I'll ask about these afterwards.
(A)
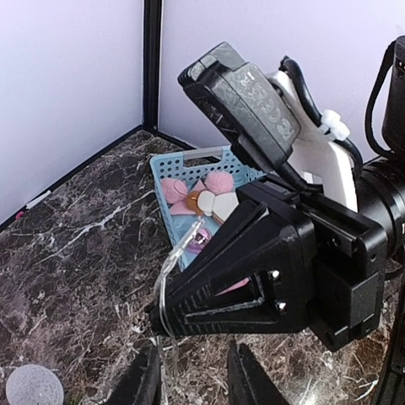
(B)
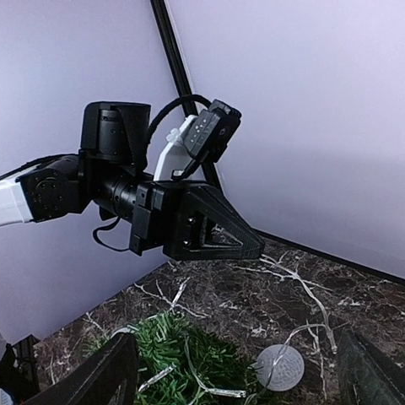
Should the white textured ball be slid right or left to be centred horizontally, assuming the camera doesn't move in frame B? Left
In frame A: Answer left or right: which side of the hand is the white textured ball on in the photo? Left
